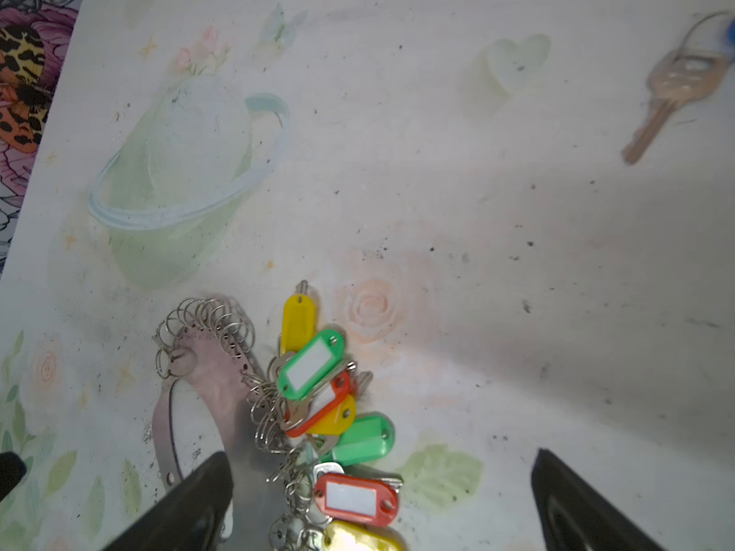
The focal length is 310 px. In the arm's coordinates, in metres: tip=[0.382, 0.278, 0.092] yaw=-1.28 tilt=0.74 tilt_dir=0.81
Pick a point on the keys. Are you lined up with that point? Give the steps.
Keys: at (684, 76)
Where the gripper would land, going straight down: (439, 413)
Offset right in the image: about 0.120 m
Offset up in the image: about 0.149 m
Image right, in the arm's axes = (cos(yaw), sin(yaw)) = (cos(-1.28), sin(-1.28)) = (0.287, -0.958)
Image up, in the arm's axes = (-sin(yaw), cos(yaw)) = (0.958, 0.287)
Move = offset right * image right + offset up * image up = 0.120 * (0.287, -0.958) + 0.149 * (0.958, 0.287) = (0.177, -0.072) m
New position = tip + move = (0.382, 0.278) + (0.177, -0.072) = (0.559, 0.206) m
Length of the move = sqrt(0.177^2 + (-0.072)^2) = 0.191 m
Lined up (within 0.02 m)? 0.191 >= 0.02, so no
